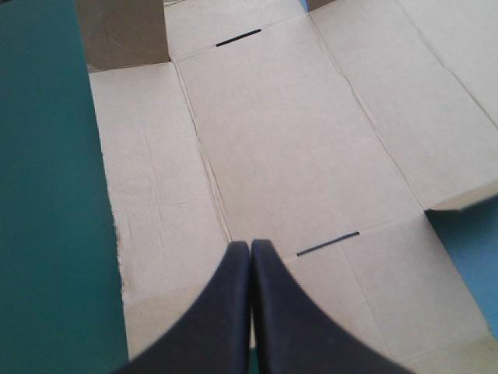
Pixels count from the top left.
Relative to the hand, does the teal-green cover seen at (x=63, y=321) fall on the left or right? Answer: The teal-green cover seen at (x=63, y=321)? left.
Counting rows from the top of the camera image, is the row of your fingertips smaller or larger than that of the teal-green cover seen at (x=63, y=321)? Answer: The row number is smaller for the fingertips.
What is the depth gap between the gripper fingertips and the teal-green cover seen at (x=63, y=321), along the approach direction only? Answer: 7.4 in in the pointing direction.
